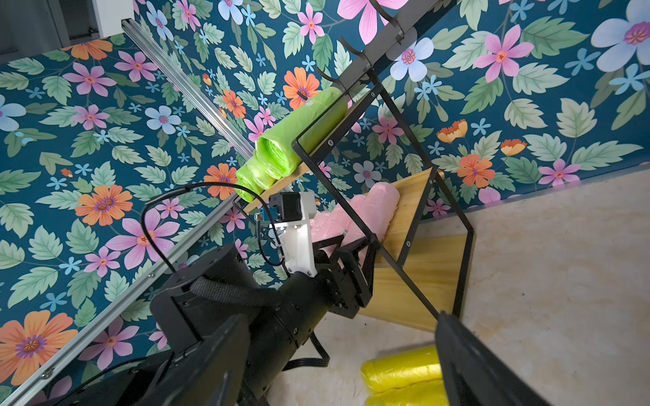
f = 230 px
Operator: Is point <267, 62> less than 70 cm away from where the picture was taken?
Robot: yes
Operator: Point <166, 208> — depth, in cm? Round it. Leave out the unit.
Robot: 64
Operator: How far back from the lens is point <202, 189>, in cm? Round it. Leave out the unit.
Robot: 71
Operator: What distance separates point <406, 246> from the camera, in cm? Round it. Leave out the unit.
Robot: 32
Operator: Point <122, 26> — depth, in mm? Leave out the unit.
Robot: 684
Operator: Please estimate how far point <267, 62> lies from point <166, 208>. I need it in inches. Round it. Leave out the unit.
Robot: 19
